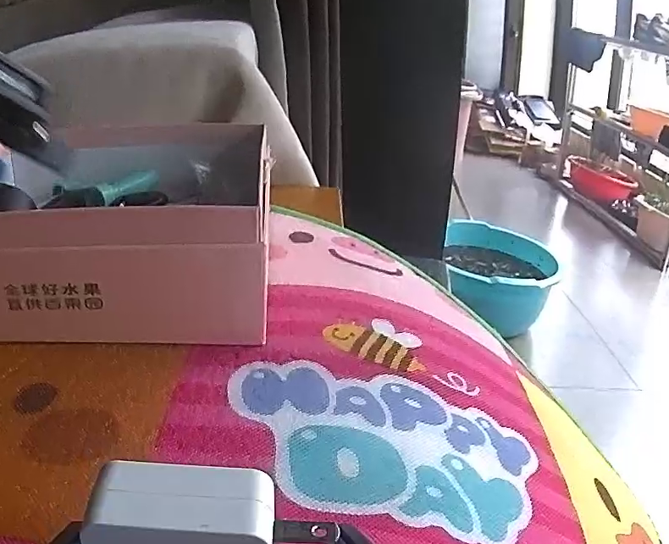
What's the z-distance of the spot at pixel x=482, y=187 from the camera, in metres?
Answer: The spot at pixel x=482, y=187 lies at roughly 2.671 m from the camera.
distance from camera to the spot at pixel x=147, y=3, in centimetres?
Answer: The spot at pixel x=147, y=3 is at a depth of 107.3 cm.
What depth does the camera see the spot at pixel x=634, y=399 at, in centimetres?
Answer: The distance from the camera to the spot at pixel x=634, y=399 is 131.8 cm.
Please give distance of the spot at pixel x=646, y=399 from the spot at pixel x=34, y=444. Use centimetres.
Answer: Measured point to point, the spot at pixel x=646, y=399 and the spot at pixel x=34, y=444 are 141.1 cm apart.
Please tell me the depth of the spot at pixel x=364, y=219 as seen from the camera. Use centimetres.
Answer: The camera is separated from the spot at pixel x=364, y=219 by 117.6 cm.
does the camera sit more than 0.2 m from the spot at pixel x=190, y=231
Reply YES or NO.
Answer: YES
